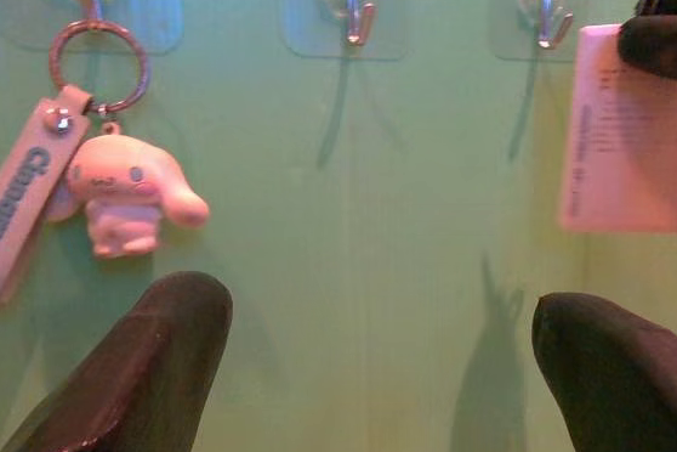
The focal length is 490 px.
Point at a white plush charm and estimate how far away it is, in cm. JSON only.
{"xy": [127, 181], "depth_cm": 14.6}
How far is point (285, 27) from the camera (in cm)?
17.6
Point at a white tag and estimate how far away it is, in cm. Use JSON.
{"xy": [639, 130], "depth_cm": 19.2}
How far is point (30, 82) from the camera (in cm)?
14.9
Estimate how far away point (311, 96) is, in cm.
18.3
